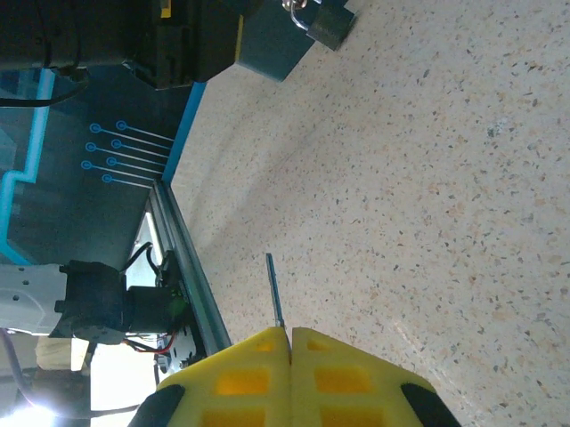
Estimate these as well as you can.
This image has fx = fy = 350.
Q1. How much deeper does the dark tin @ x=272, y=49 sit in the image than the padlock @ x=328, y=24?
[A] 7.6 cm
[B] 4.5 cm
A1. [B]

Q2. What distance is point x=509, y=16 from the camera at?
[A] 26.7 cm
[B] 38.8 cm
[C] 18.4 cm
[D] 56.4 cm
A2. [C]

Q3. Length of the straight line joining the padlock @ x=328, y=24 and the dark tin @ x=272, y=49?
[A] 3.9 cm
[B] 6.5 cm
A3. [B]

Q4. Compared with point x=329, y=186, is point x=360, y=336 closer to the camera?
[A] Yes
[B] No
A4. [A]

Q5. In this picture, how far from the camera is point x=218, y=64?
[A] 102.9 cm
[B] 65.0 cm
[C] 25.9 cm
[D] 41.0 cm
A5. [C]

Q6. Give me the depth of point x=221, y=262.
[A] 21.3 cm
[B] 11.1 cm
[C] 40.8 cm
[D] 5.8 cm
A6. [C]

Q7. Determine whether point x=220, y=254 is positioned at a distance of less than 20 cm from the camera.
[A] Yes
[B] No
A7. [B]

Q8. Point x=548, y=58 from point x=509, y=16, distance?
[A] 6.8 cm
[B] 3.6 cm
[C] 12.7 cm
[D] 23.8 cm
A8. [B]

